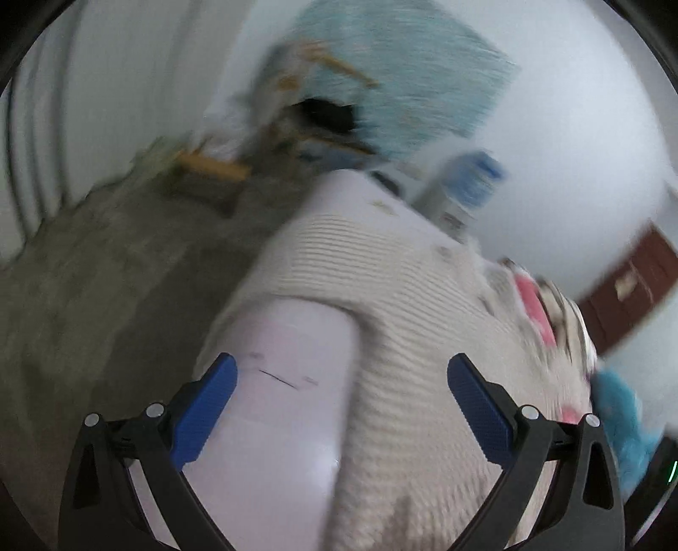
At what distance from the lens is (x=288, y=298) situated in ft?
0.786

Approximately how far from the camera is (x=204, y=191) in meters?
0.848

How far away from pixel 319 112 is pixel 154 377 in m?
1.060

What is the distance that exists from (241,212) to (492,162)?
1385 mm

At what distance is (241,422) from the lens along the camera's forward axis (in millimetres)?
153

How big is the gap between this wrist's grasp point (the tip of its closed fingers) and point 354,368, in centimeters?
10.4

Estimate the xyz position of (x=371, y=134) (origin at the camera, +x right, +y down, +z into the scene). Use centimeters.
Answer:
(20.3, -92.4, 138.8)

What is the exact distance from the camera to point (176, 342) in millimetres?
560

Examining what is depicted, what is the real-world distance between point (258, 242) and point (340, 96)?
3.447ft

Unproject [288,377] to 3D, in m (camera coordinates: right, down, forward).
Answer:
(-0.038, 0.069, 0.190)

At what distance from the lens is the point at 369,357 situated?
0.775 ft

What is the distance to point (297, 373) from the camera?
19.6cm

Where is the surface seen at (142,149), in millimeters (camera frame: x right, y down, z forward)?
(-920, -648, 845)

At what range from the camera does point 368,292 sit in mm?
297

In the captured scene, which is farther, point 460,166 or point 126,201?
point 460,166

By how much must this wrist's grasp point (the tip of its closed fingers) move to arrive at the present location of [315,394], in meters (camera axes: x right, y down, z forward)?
(-0.017, 0.049, 0.061)

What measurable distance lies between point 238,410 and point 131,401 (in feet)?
1.652

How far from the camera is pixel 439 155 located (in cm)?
140.6

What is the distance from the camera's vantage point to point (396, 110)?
126.4 cm

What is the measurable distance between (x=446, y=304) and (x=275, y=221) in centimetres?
83.8

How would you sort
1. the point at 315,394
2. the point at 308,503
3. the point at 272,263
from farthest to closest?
the point at 272,263
the point at 315,394
the point at 308,503

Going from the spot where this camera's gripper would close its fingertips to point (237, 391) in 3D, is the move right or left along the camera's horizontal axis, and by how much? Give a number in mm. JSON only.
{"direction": "left", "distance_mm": 71}

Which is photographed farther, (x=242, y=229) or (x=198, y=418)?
(x=242, y=229)

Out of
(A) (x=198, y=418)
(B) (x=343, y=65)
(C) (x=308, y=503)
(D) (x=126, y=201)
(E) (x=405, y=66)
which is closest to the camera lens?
(A) (x=198, y=418)

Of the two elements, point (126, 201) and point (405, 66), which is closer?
point (126, 201)

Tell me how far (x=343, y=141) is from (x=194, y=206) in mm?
625

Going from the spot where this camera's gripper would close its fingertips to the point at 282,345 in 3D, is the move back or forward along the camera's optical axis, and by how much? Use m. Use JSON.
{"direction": "forward", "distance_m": 0.075}
